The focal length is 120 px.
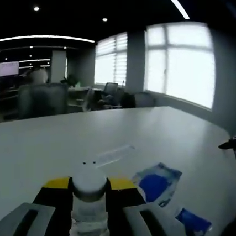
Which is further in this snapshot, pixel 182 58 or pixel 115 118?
pixel 182 58

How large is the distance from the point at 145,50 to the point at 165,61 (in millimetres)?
633

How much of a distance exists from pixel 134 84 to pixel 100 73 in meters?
1.760

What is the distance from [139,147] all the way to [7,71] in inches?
119.31

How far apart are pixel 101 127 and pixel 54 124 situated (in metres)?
0.278

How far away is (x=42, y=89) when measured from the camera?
2.632 feet

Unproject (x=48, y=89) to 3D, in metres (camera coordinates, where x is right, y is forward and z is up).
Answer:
(-0.567, 0.824, 0.243)

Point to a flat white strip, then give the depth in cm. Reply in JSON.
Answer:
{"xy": [114, 153], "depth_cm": 43.0}

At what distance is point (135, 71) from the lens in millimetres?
3044

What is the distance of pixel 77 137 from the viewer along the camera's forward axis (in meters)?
0.503

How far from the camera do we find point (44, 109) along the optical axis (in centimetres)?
82.2

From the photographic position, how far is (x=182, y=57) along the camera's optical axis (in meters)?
2.015

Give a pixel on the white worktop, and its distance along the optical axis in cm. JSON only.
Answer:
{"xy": [50, 142], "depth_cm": 43.1}

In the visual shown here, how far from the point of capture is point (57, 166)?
314mm

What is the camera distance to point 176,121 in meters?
0.876

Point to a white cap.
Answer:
(89, 182)

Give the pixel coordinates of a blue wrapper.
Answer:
[193,224]

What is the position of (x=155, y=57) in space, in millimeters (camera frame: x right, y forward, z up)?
(995, 2564, 1491)

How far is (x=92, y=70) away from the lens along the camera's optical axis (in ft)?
14.912

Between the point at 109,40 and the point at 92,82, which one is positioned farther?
the point at 92,82

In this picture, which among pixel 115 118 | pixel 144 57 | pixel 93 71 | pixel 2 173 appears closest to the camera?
pixel 2 173
